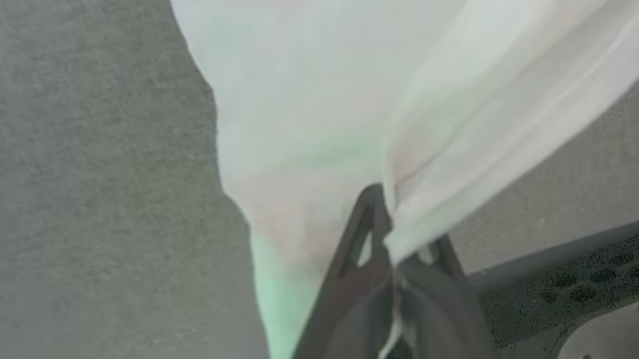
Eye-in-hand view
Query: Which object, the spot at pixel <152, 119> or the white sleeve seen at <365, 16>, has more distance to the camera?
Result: The spot at pixel <152, 119> is farther.
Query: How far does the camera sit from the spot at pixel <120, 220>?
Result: 8 inches from the camera.
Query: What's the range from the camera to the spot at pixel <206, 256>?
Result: 8 inches.
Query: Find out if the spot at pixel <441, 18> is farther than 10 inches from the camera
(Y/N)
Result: N
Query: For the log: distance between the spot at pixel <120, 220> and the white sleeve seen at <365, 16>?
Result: approx 5 inches
